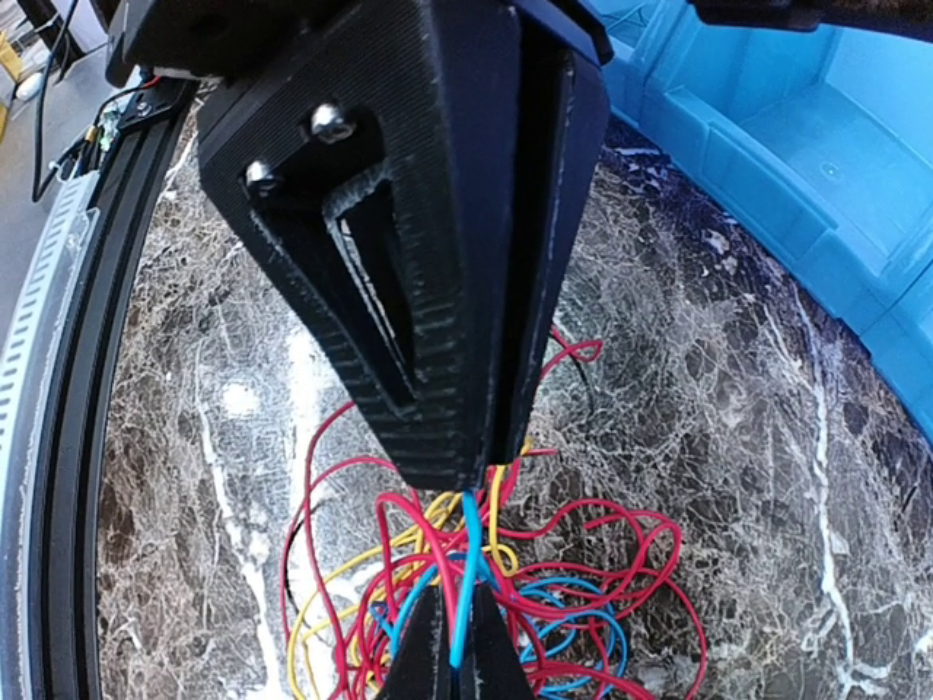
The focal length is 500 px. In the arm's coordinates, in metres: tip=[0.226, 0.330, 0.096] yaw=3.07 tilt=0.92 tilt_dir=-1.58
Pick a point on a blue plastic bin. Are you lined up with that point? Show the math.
Blue plastic bin: at (805, 130)
Going straight down, the gripper lands at: (454, 605)
Offset right in the picture ≈ 0.230 m
Offset up in the picture ≈ 0.249 m
Picture right, in the arm's axes = (cos(yaw), sin(yaw)) = (cos(3.07), sin(3.07)) = (-0.997, 0.072)
Picture up, in the arm's axes = (-sin(yaw), cos(yaw)) = (-0.072, -0.997)
Move = offset right × picture right + offset up × picture up = 0.230 × (-0.997, 0.072) + 0.249 × (-0.072, -0.997) = (-0.247, -0.232) m
Target = tip + move = (0.226, 0.330) + (-0.247, -0.232) = (-0.021, 0.098) m
Length of the move = √((-0.247)² + (-0.232)²) = 0.339 m
Lined up (within 0.02 m)? 0.339 ≥ 0.02, so no
